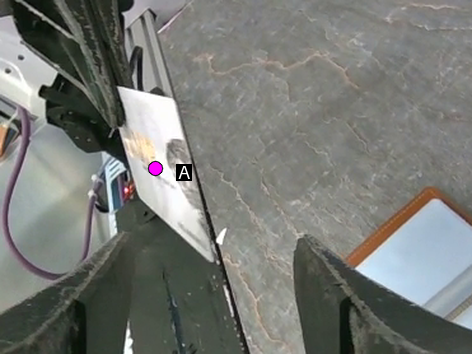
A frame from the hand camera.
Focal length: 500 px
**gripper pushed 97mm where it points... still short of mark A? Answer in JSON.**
{"result": false}

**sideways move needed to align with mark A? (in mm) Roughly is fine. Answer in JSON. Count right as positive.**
{"right_mm": -21}

